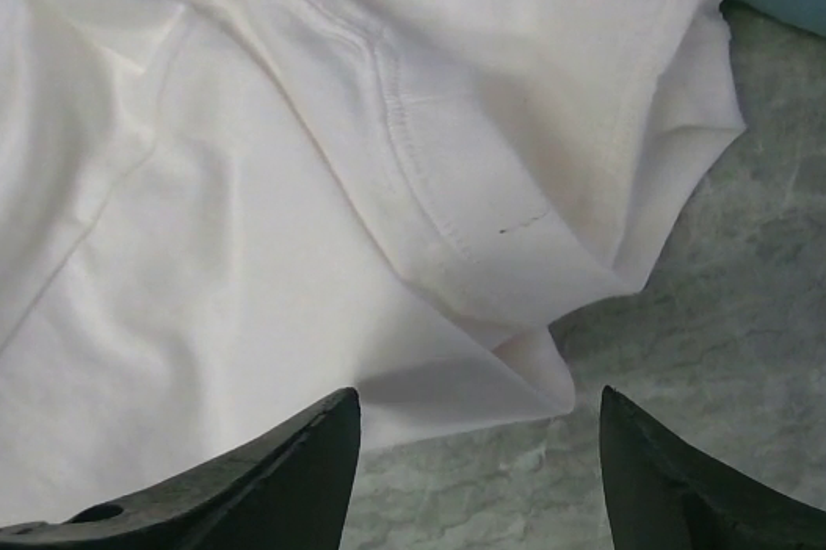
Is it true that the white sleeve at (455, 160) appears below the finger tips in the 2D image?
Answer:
No.
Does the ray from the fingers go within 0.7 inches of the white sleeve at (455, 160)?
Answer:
No.
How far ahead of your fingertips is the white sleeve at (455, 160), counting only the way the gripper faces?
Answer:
Roughly 1.6 inches.
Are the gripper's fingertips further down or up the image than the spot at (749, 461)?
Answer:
Up.
